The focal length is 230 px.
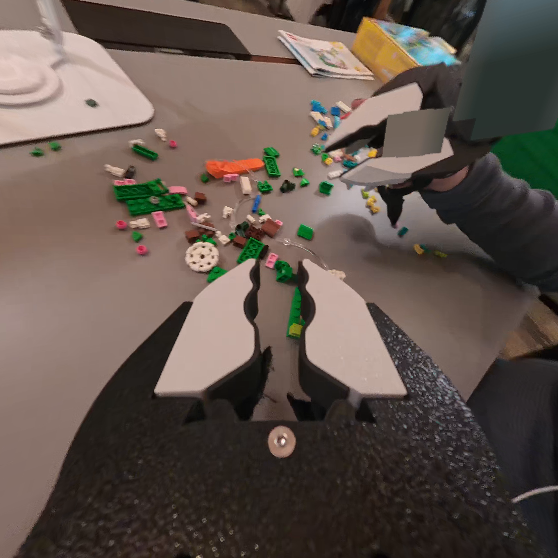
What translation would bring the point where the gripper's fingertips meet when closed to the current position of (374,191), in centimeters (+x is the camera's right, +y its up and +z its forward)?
(14.4, 12.2, 20.8)

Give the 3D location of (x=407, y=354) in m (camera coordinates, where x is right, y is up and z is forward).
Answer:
(0.040, -0.024, 0.074)

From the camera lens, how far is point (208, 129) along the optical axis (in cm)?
29.7

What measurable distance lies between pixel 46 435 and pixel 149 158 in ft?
0.80

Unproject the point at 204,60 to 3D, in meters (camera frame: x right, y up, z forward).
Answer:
(-0.116, 0.339, 0.362)

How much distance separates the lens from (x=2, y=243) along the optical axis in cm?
17.2

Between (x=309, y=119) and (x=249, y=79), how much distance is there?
116mm

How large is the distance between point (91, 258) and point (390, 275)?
0.30 meters

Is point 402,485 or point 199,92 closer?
point 402,485

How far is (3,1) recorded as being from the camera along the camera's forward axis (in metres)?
0.28

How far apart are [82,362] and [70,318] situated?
33 millimetres

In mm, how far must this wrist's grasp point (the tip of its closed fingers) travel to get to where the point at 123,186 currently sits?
181

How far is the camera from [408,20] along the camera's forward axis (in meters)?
2.41

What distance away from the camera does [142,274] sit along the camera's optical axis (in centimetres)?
19.4

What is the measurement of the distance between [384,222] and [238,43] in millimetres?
419

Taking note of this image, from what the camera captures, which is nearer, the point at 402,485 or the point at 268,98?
the point at 402,485

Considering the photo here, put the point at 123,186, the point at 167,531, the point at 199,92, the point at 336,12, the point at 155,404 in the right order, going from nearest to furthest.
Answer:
the point at 167,531 → the point at 155,404 → the point at 123,186 → the point at 199,92 → the point at 336,12

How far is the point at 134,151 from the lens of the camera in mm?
246

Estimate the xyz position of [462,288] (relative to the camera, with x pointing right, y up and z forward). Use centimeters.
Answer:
(24.7, -1.3, 31.5)

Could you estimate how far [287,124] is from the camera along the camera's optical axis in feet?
1.17

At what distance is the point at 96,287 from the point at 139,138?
17.9cm

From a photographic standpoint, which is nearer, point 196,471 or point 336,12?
point 196,471

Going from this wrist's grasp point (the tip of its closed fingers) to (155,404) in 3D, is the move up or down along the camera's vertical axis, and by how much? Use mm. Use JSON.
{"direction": "down", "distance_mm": 41}

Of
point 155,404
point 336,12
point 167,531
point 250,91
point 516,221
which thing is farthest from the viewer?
point 336,12

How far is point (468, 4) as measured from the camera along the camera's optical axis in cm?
256.8

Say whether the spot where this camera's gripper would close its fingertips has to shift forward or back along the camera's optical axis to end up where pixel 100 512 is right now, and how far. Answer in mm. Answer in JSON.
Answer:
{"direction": "back", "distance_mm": 104}

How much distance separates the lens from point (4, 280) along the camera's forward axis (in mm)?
163
